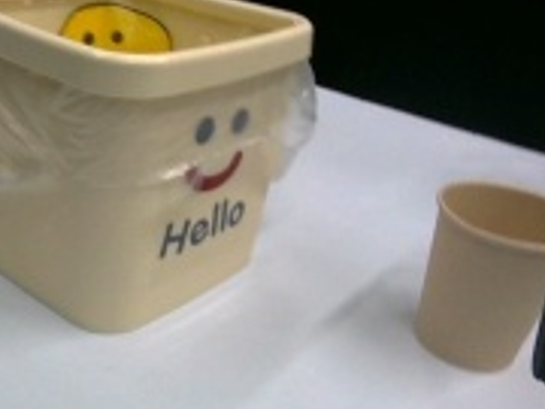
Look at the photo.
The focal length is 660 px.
distance from pixel column 234, row 104 to the yellow smiley at column 119, row 28 - 6.0 inches
farther-by pixel column 210, row 4 vs pixel column 113, row 346 - 3.3 inches
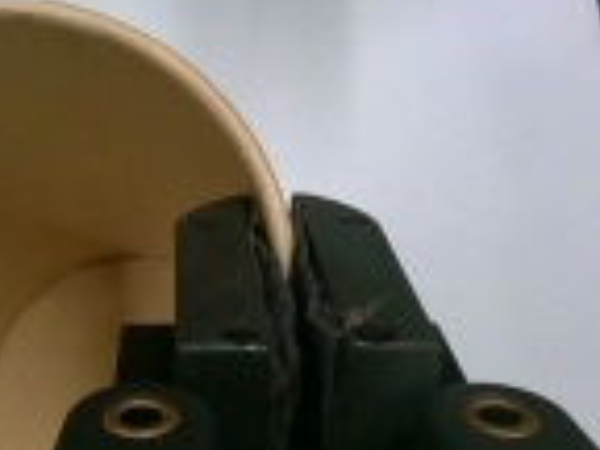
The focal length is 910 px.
distance from pixel column 285, row 385 to pixel column 547, row 239 - 11.5 inches
farther-by pixel column 564, row 193 vs pixel column 285, row 385 - 11.2 inches
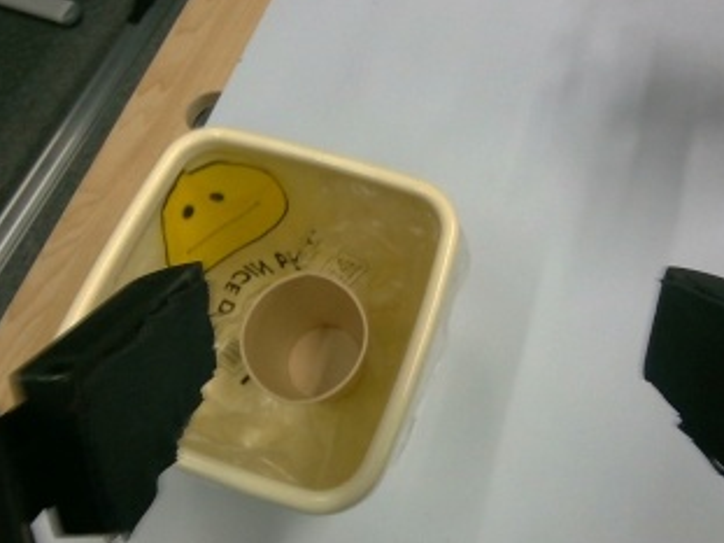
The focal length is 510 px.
distance from pixel column 382, row 306 to pixel column 497, row 490 - 5.6 inches
